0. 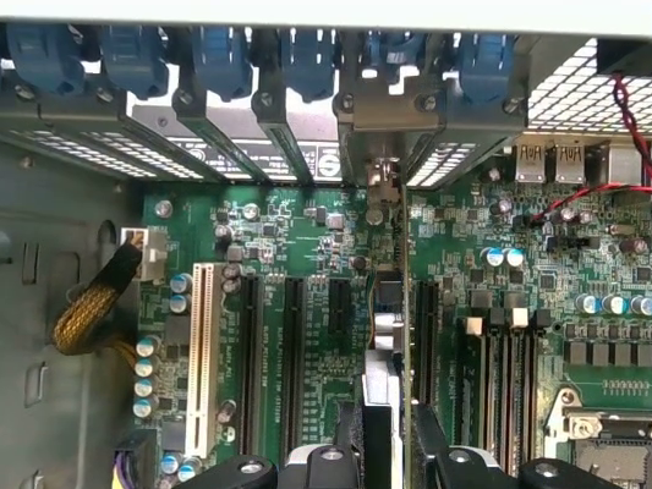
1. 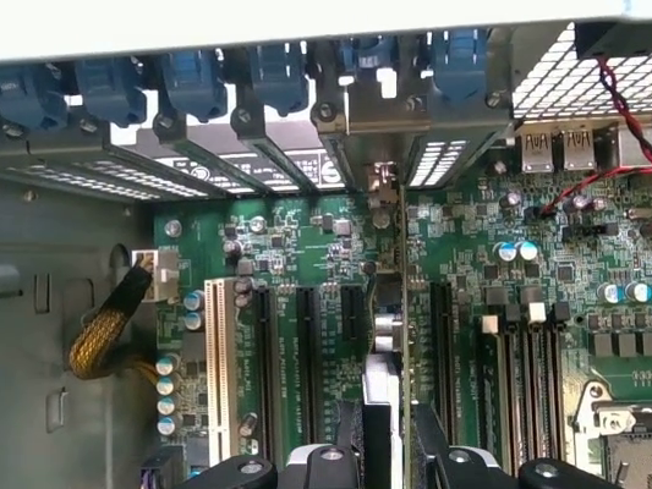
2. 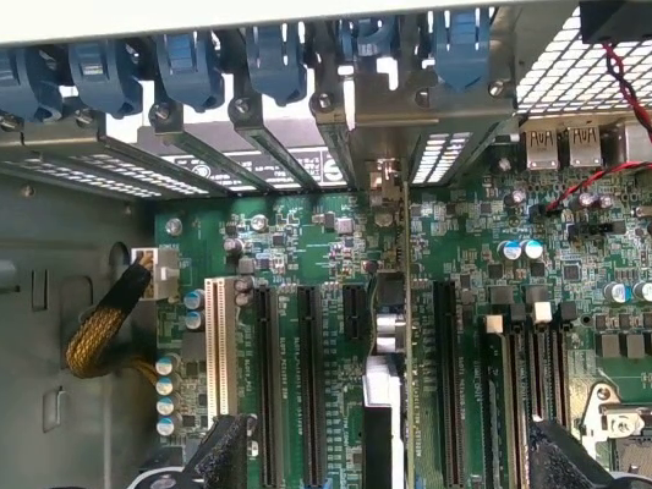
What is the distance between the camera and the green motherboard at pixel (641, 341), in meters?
0.201 m

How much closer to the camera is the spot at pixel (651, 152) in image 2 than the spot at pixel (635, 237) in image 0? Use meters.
0.039 m

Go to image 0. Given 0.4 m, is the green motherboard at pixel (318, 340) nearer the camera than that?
yes

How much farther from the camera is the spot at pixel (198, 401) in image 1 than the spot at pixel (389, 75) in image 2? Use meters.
0.115 m

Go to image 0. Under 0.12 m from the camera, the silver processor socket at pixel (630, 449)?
no

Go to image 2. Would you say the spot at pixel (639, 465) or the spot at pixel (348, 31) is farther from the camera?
the spot at pixel (639, 465)

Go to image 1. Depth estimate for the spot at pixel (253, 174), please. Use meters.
0.180 m

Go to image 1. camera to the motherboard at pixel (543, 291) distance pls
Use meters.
0.216 m

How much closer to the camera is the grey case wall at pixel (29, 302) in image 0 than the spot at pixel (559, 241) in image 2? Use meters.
0.044 m

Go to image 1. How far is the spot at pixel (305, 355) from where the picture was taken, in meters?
0.225 m

